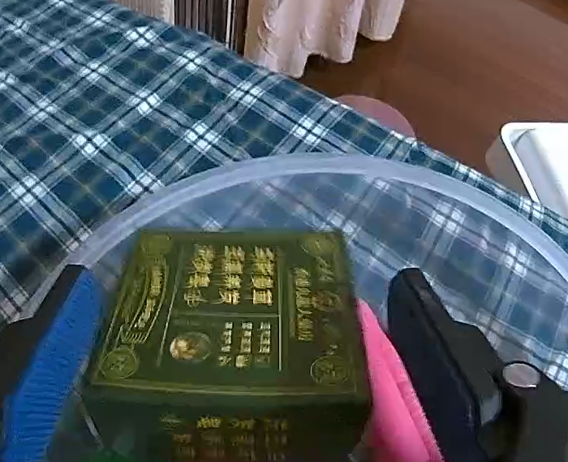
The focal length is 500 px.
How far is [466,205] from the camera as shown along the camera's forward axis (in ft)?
0.631

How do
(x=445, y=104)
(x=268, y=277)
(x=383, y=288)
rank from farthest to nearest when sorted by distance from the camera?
(x=445, y=104), (x=383, y=288), (x=268, y=277)

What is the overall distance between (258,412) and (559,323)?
0.146m

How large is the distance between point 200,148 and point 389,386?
14.0 centimetres

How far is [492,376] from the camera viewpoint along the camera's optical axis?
8.2cm

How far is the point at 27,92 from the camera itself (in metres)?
0.236

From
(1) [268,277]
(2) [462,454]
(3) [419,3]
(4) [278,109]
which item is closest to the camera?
(2) [462,454]

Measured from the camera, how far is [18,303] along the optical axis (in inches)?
6.97

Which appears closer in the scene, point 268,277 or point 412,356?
point 412,356

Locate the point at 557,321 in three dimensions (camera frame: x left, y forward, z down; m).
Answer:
(-0.117, 0.191, 0.043)

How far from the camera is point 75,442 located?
0.507ft

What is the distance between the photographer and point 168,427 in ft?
0.371

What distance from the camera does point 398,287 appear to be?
4.58 inches

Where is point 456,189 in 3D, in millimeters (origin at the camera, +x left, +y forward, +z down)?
(-70, 195, -15)

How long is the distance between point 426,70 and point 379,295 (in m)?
1.425

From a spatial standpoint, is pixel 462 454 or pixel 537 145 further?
pixel 537 145

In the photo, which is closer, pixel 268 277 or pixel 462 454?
pixel 462 454

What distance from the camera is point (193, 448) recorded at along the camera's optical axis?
4.74 inches

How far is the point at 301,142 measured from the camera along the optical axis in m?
0.239

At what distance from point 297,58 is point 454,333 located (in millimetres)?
1223

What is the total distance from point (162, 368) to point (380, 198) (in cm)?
14.1

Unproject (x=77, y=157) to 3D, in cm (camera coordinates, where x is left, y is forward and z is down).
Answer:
(9.6, 21.6, -3.2)

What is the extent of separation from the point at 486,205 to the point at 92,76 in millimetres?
208
